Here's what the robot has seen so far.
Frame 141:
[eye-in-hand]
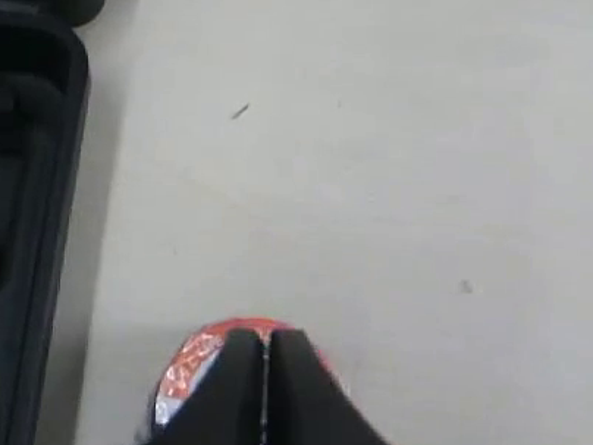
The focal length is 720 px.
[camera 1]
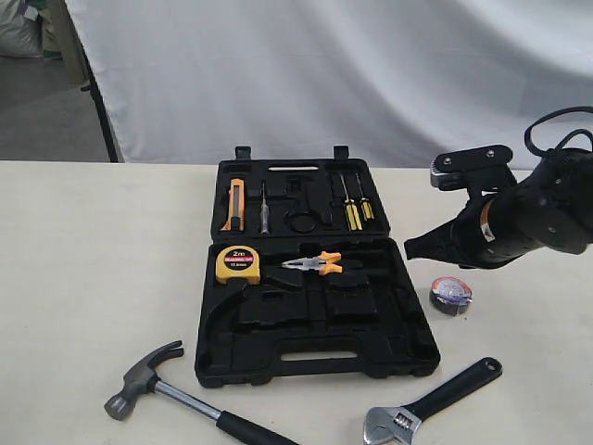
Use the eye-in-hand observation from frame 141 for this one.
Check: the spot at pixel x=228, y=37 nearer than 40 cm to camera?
yes

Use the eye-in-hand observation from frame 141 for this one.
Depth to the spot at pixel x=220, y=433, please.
about 8.2 cm

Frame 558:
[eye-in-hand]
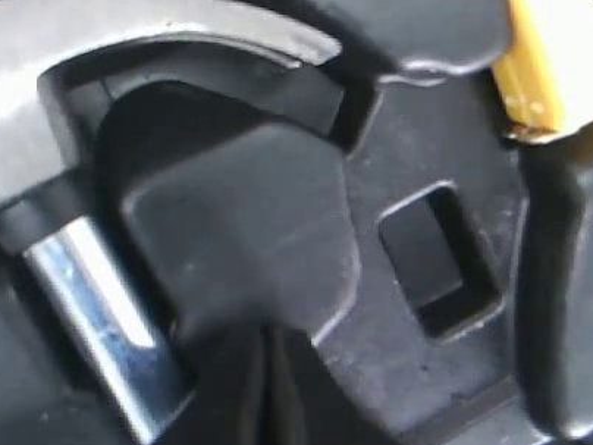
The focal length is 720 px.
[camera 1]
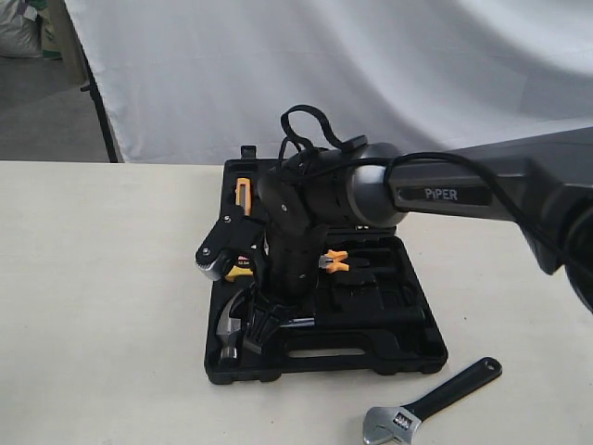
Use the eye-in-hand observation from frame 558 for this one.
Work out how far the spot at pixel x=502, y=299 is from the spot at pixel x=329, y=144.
about 4.9 cm

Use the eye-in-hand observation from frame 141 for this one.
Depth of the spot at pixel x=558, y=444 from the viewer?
about 23.0 cm

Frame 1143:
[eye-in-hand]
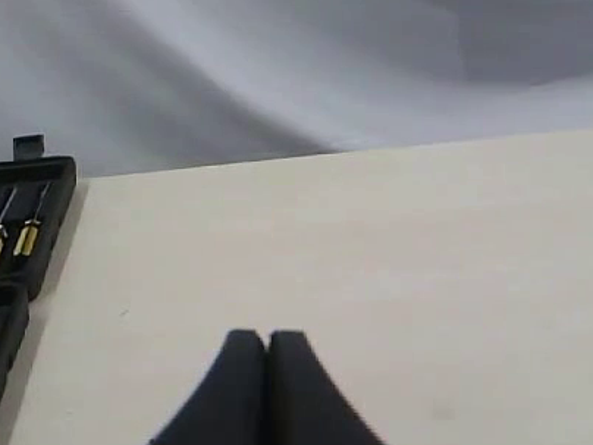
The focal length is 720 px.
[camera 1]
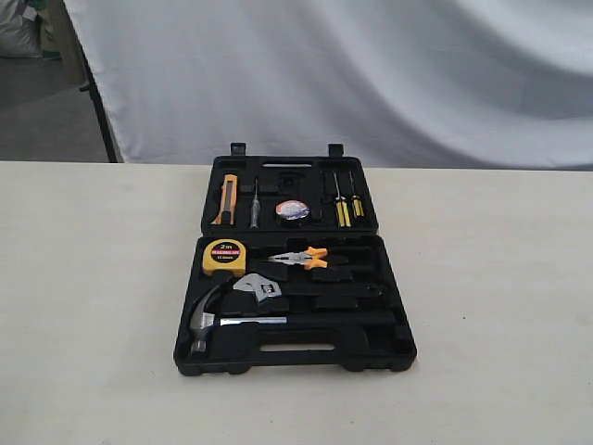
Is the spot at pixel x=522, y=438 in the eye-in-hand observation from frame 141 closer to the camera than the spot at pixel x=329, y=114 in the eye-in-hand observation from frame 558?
no

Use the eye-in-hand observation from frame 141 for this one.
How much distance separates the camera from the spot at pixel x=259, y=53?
about 24.5 cm

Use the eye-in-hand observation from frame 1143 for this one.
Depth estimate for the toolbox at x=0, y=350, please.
about 42.2 cm

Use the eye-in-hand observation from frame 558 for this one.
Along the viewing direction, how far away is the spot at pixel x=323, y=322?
about 13.1 cm

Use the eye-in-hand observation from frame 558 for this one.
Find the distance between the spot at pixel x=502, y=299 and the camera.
about 14.6 cm

